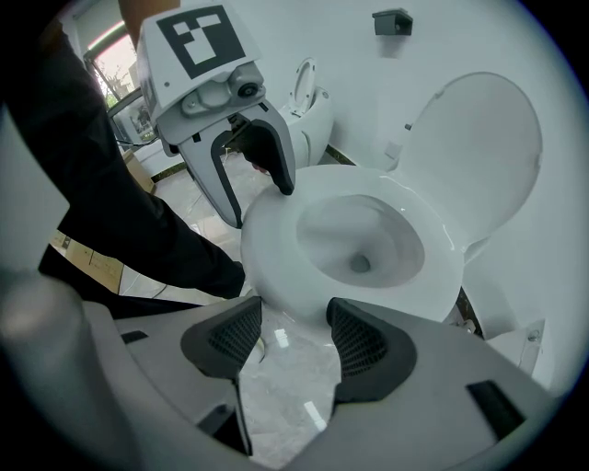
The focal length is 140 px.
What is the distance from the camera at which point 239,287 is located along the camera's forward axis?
499 millimetres

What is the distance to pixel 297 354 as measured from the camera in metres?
0.458

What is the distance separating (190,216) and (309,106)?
1149 millimetres

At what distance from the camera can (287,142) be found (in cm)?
14.9

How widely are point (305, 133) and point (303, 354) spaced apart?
1058mm

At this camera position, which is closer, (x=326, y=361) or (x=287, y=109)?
(x=326, y=361)

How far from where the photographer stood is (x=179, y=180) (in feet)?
3.920

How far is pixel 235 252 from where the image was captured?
0.742 metres

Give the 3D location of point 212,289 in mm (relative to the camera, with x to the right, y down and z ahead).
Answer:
(-279, 189, 403)

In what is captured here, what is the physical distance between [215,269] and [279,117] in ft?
1.368

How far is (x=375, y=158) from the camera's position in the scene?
2.685 feet

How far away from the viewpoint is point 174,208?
0.983 m

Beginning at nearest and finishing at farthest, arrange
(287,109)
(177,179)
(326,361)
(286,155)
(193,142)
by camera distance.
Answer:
(193,142), (286,155), (326,361), (287,109), (177,179)

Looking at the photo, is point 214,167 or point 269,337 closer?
point 214,167

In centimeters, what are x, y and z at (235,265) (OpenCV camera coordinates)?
(-22.7, 12.3, 48.7)

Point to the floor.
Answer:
(284, 396)

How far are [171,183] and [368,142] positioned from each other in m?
1.913

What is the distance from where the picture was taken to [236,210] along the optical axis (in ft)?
0.384
